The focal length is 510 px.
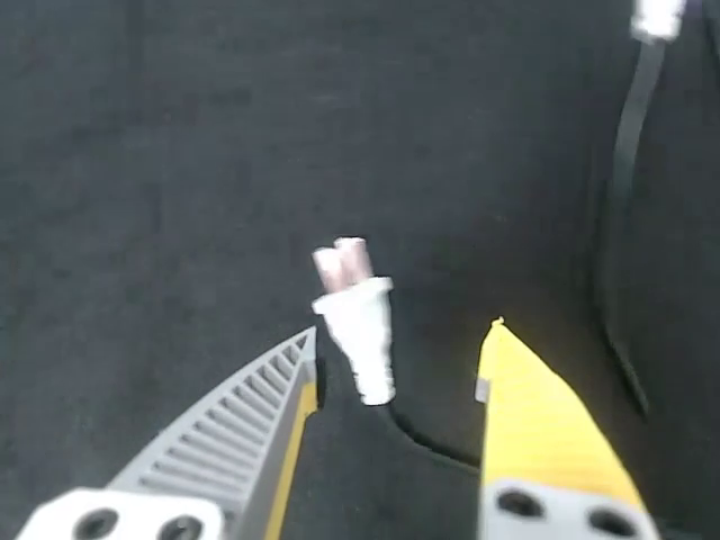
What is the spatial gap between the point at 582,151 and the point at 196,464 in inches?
6.05

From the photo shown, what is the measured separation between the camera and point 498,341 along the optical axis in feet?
0.409

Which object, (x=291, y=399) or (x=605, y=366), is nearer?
(x=291, y=399)

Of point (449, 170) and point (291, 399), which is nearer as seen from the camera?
point (291, 399)

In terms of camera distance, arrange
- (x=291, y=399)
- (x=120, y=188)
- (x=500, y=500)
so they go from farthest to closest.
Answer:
(x=120, y=188), (x=291, y=399), (x=500, y=500)

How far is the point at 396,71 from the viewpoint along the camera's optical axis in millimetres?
170

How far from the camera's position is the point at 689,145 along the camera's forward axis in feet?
0.574

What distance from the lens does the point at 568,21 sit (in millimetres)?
172

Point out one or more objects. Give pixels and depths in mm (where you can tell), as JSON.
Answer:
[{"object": "black cable", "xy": [620, 170]}, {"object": "black table", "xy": [145, 145], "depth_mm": 167}]

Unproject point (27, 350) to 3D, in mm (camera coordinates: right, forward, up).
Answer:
(-104, 167, -28)

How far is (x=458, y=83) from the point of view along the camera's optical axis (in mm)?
171

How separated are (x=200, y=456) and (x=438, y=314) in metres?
0.103

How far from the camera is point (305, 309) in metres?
0.171

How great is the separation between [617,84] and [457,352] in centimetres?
10.5

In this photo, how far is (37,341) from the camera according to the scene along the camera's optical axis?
16.7 cm

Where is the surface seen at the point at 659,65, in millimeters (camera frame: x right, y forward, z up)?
(106, 174, 67)

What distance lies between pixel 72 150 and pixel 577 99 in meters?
0.167

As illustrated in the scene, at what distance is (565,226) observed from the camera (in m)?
0.174
